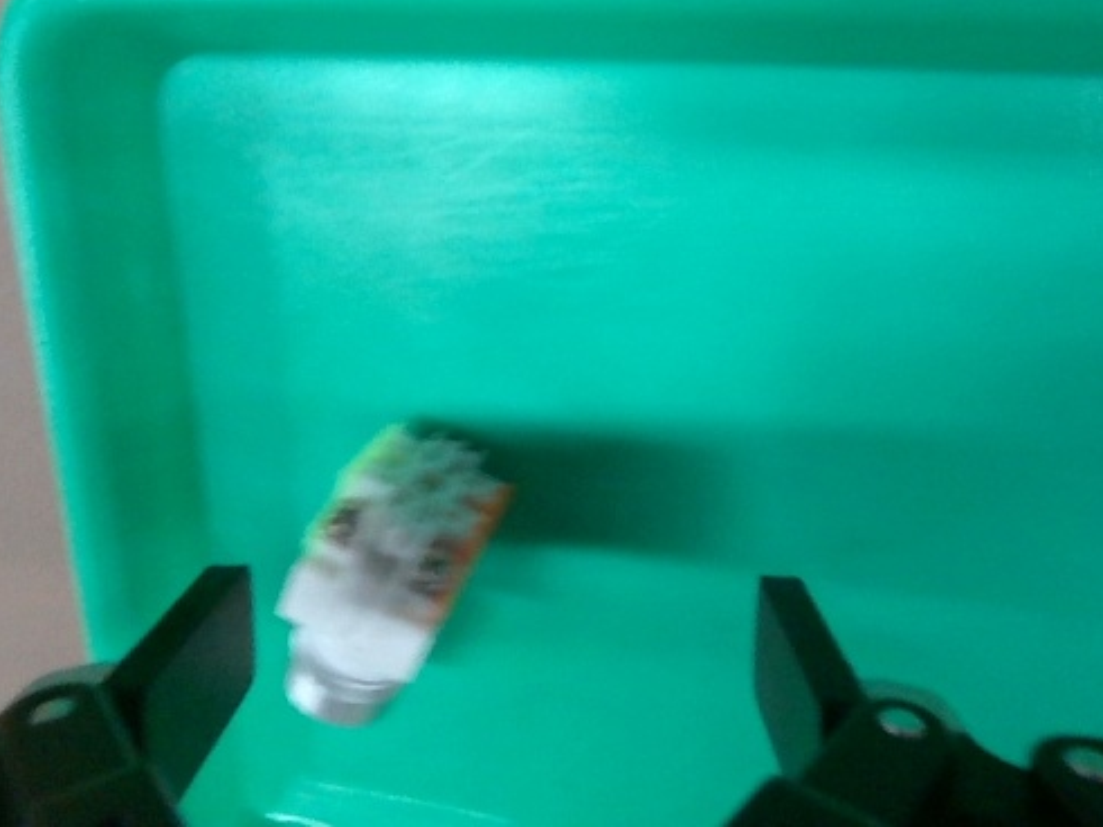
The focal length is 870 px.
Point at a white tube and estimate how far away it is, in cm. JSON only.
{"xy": [389, 560], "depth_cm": 16.6}
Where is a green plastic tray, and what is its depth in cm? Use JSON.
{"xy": [778, 223], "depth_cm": 16.6}
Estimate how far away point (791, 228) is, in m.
0.17
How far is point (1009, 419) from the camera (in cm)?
16.7
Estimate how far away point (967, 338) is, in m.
0.17
